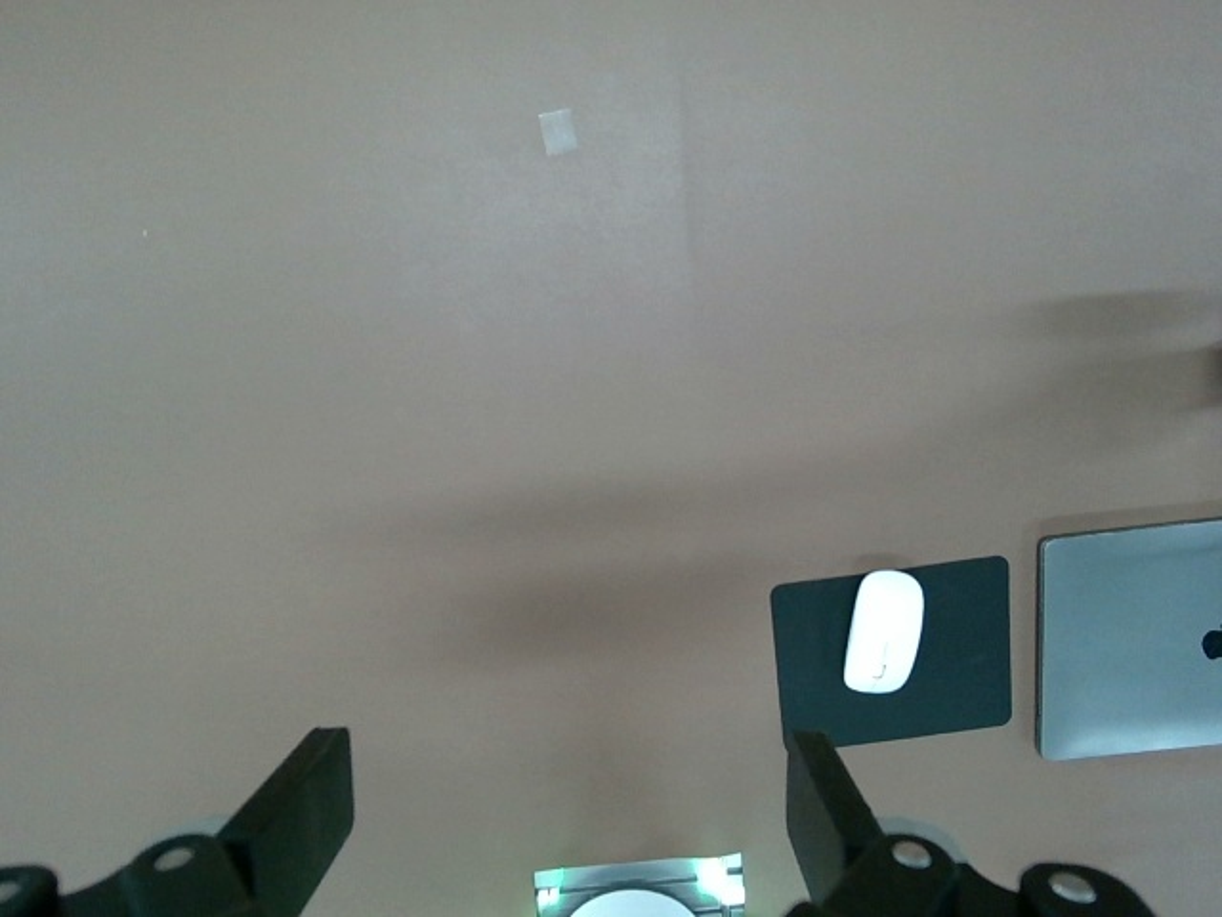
Question: Suppose another picture is butted against this photo's right edge. Is the mouse nearer that shared border than the opposite edge?
Answer: Yes.

Question: If this photo were rotated a quarter turn anticlockwise, which part would the laptop end up in, top or bottom?
Answer: Top.

Question: If the laptop swapped spots with whatever lies at the centre of the frame, would the laptop head right or left?
Answer: Left.

Question: A vertical line starts at the photo's centre and slides sideways. To reach a side edge without ever crossing the mouse, which way should it slide, left or right?
Answer: Left.

